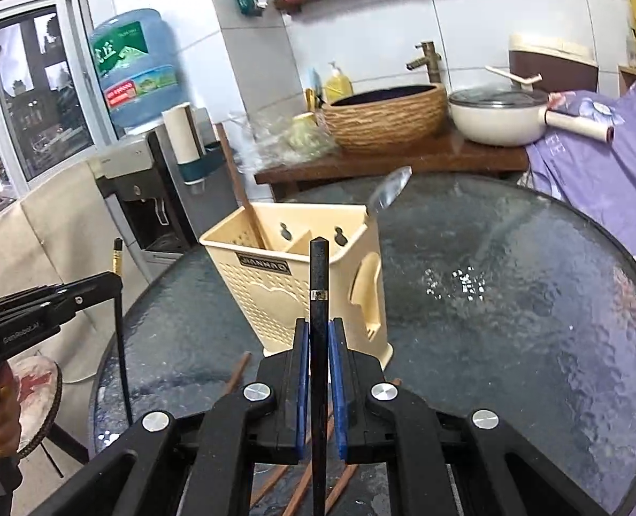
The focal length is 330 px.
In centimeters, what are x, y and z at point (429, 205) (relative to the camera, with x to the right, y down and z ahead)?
(19.7, -9.1, 55.5)

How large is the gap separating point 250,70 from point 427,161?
2.147 ft

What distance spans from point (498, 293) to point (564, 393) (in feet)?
0.499

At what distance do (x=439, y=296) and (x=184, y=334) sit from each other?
0.337 m

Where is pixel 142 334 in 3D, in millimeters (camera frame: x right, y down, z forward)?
(-268, 119, 445)

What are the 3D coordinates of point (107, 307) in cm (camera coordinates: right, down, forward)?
(-77.3, 19.3, 103.0)

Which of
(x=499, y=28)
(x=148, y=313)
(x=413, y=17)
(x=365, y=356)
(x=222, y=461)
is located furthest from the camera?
(x=413, y=17)

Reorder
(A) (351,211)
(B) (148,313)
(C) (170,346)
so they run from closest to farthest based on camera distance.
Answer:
1. (A) (351,211)
2. (C) (170,346)
3. (B) (148,313)

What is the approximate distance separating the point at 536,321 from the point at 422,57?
947mm

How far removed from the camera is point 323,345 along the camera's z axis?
0.115 meters

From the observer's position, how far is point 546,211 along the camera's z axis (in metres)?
0.443

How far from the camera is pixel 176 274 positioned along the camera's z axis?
1.894 feet

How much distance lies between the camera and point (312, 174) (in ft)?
3.041

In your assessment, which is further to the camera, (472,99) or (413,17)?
(413,17)

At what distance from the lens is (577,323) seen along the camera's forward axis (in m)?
0.264

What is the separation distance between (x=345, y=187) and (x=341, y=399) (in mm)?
671

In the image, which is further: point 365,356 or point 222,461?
point 365,356

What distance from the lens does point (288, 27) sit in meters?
1.087

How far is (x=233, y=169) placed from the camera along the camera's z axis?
303mm

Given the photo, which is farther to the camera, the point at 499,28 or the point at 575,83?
the point at 499,28

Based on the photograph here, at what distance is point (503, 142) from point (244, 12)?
0.896 m

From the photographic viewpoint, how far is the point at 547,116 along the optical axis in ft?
1.908

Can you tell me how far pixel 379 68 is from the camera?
1.066 m
